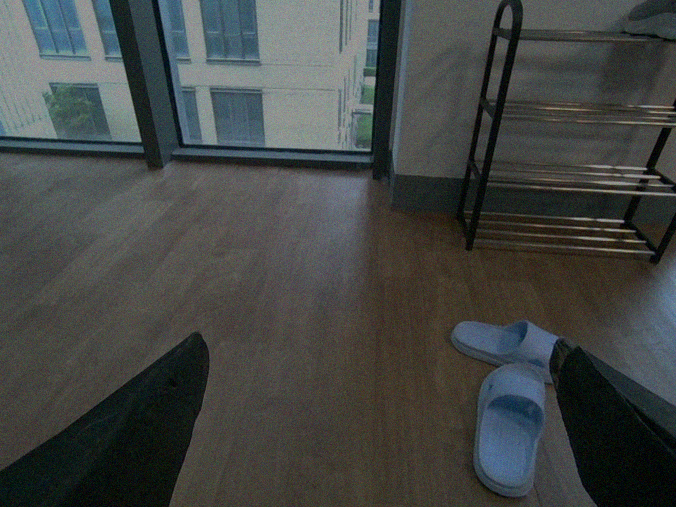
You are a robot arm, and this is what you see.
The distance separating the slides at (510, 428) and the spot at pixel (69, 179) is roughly 154.5 cm.
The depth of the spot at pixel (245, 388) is 71.2 cm.
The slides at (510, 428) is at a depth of 62.6 cm.
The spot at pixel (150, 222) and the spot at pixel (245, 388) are 70.0 cm apart.
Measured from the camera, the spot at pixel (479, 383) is 72.8 cm away.
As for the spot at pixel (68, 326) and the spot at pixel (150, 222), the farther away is the spot at pixel (150, 222).
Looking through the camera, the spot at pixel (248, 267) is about 101.9 cm away.
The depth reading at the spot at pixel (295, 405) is 68.5 cm.
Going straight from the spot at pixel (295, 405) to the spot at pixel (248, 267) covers 42.4 cm.
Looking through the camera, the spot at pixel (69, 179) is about 145.3 cm away.
